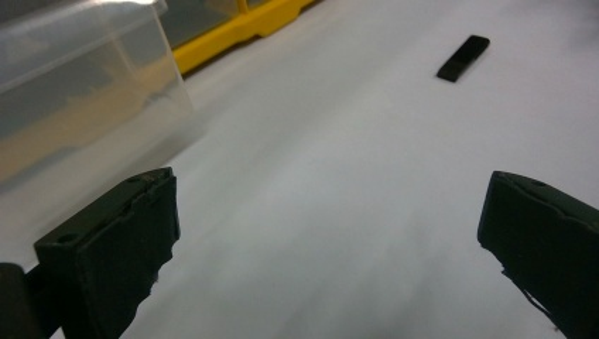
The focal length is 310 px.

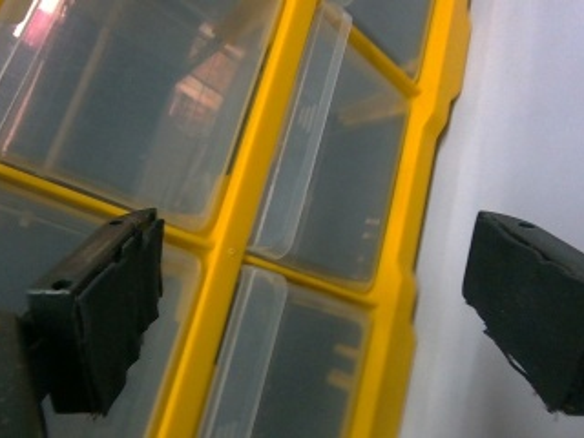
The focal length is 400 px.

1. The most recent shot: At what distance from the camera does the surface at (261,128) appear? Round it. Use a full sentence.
The camera sees the surface at (261,128) at a depth of 15 centimetres.
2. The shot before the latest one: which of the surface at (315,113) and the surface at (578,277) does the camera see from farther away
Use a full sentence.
Between the surface at (578,277) and the surface at (315,113), the one that lies farther from the camera is the surface at (315,113).
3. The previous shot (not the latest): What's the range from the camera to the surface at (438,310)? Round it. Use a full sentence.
The surface at (438,310) has a depth from the camera of 13 centimetres.
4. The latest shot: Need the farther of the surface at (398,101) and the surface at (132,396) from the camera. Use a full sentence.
Between the surface at (398,101) and the surface at (132,396), the greater distance from the camera belongs to the surface at (398,101).
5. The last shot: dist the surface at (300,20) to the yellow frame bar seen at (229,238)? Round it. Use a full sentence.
A straight line from the surface at (300,20) to the yellow frame bar seen at (229,238) would be 10 centimetres long.
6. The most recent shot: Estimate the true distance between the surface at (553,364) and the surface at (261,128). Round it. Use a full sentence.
The actual distance between the surface at (553,364) and the surface at (261,128) is close to 12 centimetres.
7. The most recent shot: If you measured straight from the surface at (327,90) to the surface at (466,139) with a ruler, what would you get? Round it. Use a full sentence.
The estimated distance from the surface at (466,139) to the surface at (327,90) is 10 centimetres.
